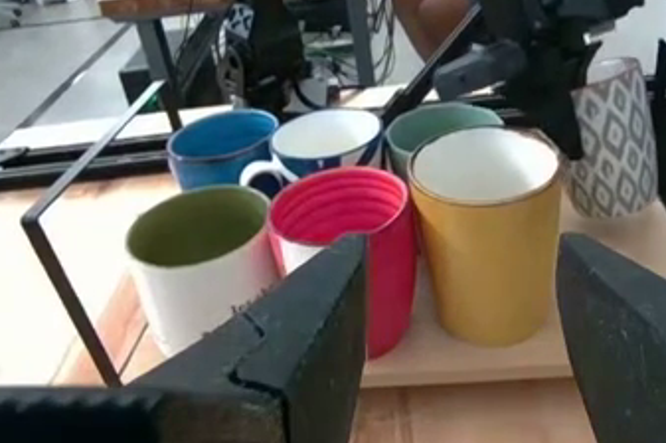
Prompt: Using only one horizontal arrow key, which one, left or right, walks a crosshair from the blue mug near [196, 163] onto the grey-patterned mug near [613, 186]?
A. right B. left
Response: A

Prompt: A guess about which side of the grey-patterned mug near [613, 186] the blue mug near [196, 163] is on turned out incorrect. Which side was guessed, right or left?
A. right B. left
Response: A

